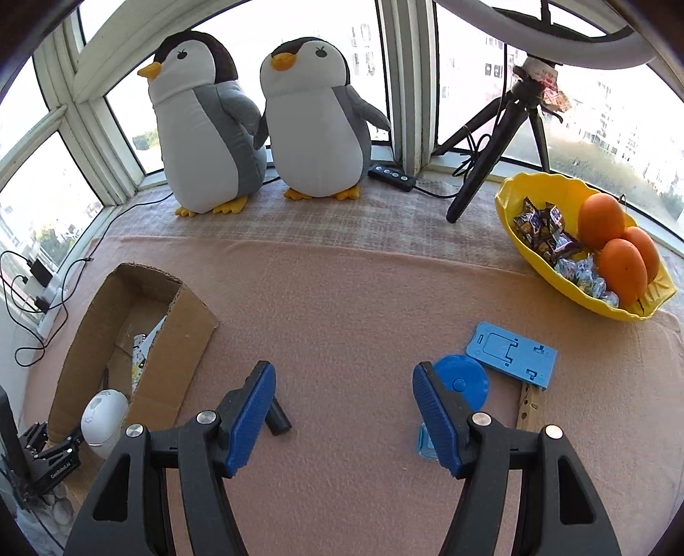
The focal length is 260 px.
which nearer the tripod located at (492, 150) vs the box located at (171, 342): the box
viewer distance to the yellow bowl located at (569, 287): 16.1 centimetres
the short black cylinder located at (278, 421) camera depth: 17.5 centimetres
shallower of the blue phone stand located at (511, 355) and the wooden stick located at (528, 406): the wooden stick
